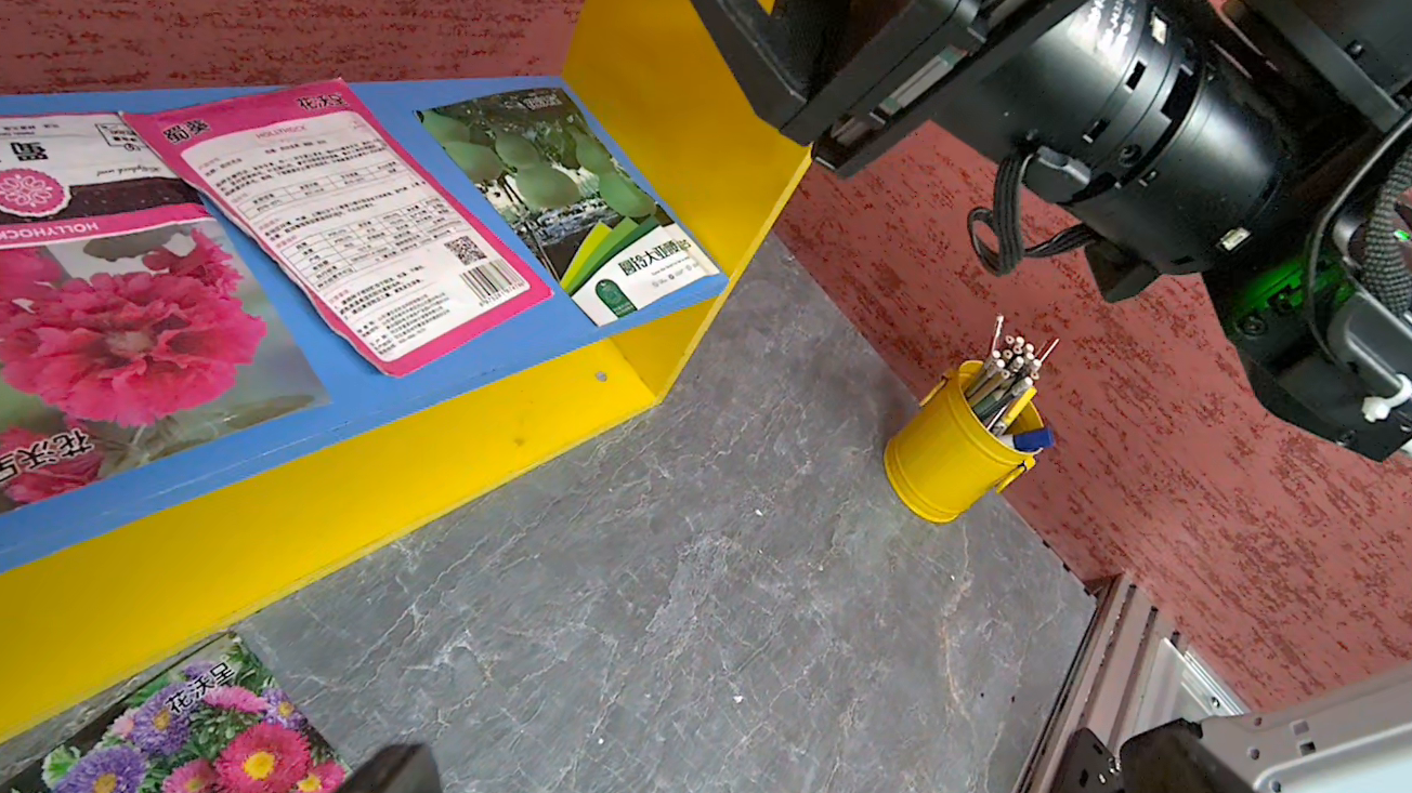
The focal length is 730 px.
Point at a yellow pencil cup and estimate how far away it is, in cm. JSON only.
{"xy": [949, 462], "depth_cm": 63.4}
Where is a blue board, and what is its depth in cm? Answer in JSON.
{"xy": [25, 534], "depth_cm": 23.3}
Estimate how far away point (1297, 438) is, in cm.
65.0
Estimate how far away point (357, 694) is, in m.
0.378
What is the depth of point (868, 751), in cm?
50.6
